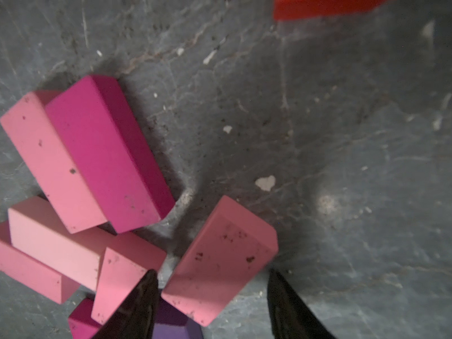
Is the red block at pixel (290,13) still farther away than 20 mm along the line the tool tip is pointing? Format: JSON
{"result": false}

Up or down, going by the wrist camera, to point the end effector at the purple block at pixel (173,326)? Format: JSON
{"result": "down"}

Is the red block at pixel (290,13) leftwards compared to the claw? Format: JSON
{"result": false}

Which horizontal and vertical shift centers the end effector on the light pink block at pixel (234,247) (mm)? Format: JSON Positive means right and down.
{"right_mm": 7, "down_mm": -24}

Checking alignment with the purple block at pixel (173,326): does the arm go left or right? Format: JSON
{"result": "left"}

